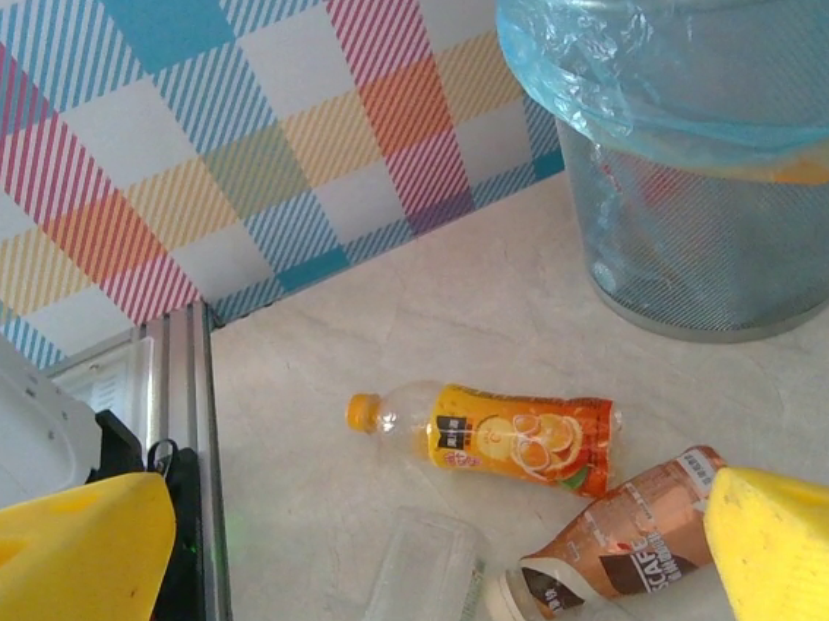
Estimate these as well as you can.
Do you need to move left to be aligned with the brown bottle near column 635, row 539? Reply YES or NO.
NO
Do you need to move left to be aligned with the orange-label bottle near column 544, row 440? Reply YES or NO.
NO
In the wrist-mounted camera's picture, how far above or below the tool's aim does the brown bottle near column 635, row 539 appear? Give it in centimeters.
20 down
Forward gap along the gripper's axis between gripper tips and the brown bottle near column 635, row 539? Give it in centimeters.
16
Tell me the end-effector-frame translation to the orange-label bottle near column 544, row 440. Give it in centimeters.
7 right, 18 down, 22 forward
